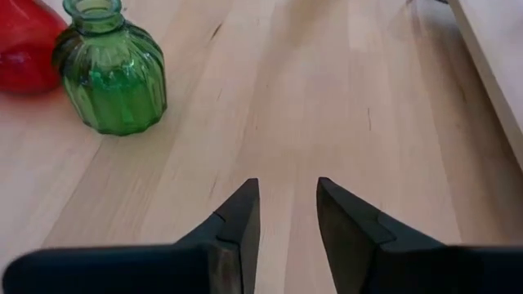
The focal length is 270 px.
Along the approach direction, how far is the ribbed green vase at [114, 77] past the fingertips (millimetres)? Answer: 66 millimetres
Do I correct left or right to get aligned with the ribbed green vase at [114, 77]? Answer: Left
